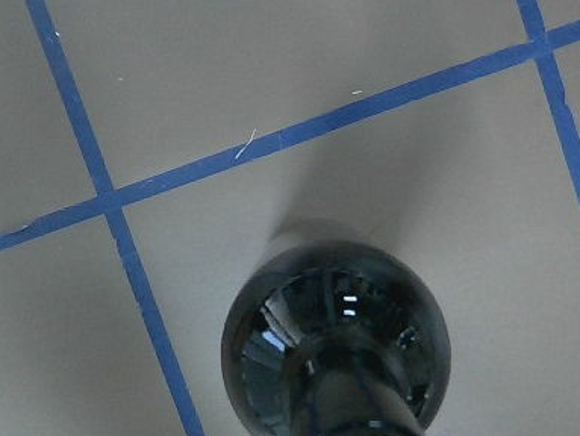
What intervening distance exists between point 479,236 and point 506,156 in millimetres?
44

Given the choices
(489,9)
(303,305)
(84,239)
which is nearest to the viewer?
(303,305)

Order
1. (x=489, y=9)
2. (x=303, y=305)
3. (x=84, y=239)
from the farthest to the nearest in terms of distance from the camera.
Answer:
(x=84, y=239) → (x=489, y=9) → (x=303, y=305)

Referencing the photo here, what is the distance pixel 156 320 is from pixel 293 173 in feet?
0.36

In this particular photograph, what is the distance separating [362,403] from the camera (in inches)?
5.77

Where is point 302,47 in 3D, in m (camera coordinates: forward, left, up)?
(0.365, -0.006, 0.089)

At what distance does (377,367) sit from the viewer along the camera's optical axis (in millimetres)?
181

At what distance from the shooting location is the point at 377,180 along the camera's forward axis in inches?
14.52

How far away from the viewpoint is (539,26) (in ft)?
1.16

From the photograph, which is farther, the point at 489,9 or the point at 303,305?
the point at 489,9

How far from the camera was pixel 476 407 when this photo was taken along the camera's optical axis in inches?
14.88

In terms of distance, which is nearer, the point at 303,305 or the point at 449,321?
the point at 303,305

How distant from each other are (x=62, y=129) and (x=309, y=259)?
21.1cm

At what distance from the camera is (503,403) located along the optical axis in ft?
1.24

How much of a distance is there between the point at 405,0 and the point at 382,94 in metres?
0.05

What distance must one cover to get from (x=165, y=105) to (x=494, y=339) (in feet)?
0.71

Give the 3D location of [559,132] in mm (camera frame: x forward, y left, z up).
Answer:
(359, -140, 44)

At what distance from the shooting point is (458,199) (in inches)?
14.43

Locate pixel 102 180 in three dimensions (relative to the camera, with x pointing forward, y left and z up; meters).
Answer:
(0.380, 0.101, 0.020)

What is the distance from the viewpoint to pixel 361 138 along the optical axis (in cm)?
36.7

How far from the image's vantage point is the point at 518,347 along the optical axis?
14.66 inches

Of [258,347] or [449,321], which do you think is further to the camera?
[449,321]

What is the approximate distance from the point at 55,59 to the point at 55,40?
1.0 cm
